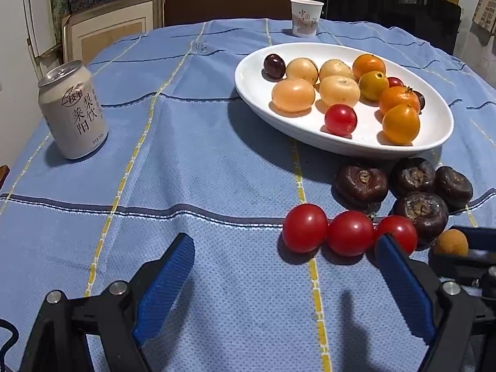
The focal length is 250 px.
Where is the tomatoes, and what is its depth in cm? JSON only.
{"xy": [305, 227], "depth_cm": 14.5}
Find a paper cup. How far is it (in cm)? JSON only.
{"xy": [307, 17], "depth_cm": 46.9}
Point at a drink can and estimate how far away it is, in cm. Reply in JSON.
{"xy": [72, 109], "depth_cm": 16.8}
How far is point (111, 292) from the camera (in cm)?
6.4
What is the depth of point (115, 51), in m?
0.421
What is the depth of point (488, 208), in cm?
19.0
